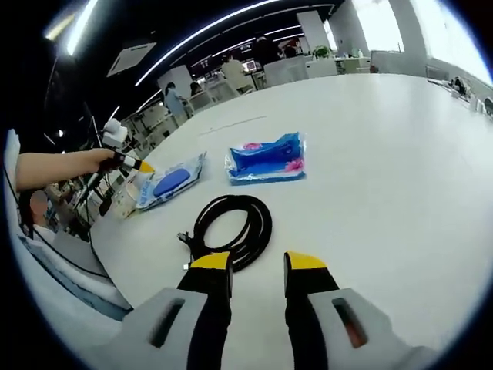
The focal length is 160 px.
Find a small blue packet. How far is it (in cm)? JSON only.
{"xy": [278, 161], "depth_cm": 26.7}
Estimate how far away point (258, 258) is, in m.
0.158
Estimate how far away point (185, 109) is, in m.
3.373
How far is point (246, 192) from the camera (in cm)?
24.8
